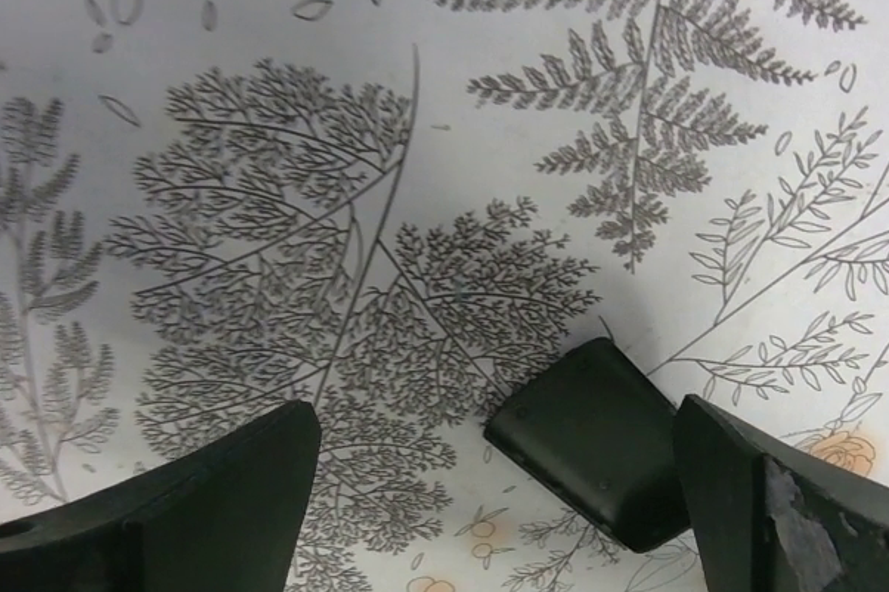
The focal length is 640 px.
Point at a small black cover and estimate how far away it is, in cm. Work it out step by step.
Location: (582, 425)
Edge pixels: (562, 498), (664, 396)
Span in the image = √((664 − 562)² + (498 − 396)²) = 144 px
True span ≈ 4.0 cm
Distance from the camera = focal length × true span ÷ span in the image = 640 × 4.0 ÷ 144 = 17.8 cm
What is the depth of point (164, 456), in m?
0.163
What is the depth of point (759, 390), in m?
0.169
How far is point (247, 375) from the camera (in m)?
0.153
